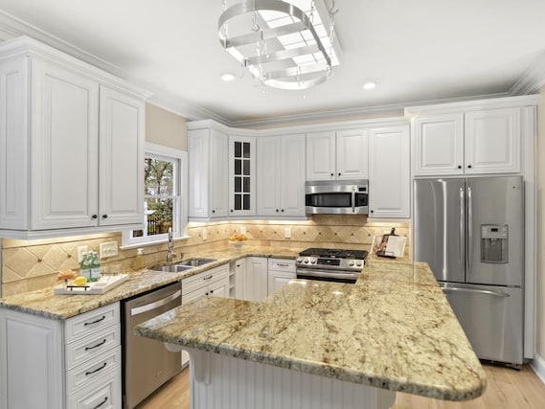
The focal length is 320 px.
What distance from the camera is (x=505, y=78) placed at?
9.75ft

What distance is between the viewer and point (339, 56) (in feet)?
7.97

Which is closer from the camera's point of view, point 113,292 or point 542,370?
point 113,292

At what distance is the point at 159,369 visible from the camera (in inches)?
99.7

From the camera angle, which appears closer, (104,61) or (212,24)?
(212,24)

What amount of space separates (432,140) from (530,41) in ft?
3.59

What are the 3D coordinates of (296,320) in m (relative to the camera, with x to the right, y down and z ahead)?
(0.09, 0.45, 1.23)

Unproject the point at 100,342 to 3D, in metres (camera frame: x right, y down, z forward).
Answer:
(-1.10, 0.88, 2.04)

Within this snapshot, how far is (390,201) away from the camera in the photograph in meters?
3.60

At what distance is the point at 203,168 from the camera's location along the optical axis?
3.76 meters

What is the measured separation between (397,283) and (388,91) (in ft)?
7.54

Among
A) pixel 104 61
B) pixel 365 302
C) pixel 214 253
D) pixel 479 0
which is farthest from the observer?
pixel 214 253

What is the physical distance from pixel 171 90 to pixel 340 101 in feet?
6.09

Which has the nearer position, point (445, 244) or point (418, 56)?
point (418, 56)

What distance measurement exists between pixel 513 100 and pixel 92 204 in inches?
146

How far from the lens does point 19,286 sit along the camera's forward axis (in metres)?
2.16

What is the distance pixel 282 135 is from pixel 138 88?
1927mm

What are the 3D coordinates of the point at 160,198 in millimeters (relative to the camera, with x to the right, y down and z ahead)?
(-1214, -62, 3461)

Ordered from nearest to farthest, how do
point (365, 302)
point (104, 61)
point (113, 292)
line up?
point (365, 302), point (113, 292), point (104, 61)

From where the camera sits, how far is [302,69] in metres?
1.78

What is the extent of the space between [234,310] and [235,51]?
61.3 inches

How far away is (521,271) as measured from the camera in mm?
2893

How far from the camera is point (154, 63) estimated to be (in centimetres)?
266
